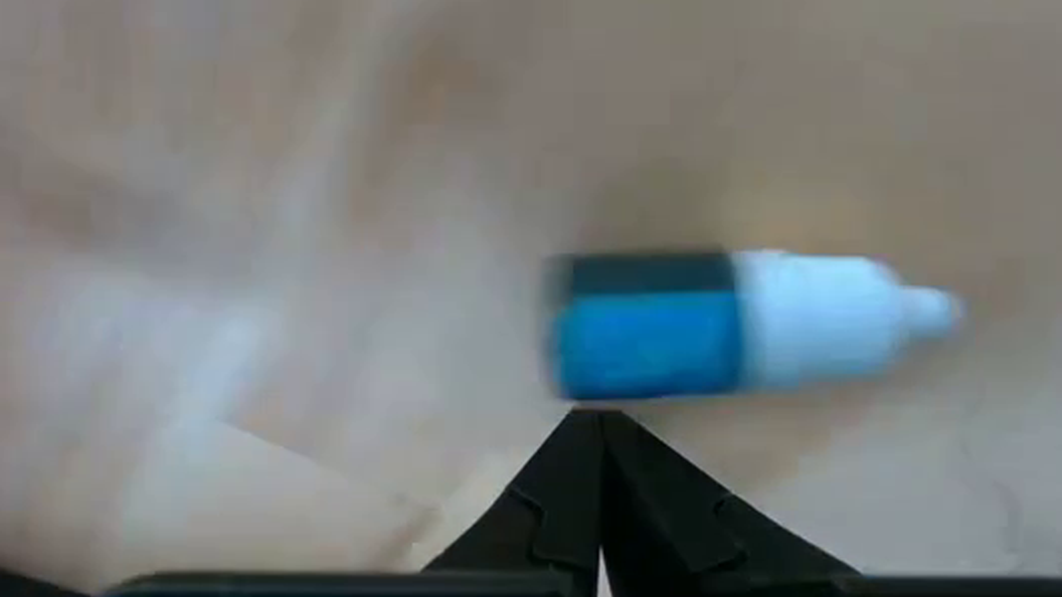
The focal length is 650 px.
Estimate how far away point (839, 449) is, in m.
0.111
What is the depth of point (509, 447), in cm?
11.3
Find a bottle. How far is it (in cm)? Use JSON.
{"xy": [682, 324], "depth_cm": 8.3}
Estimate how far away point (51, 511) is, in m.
0.131
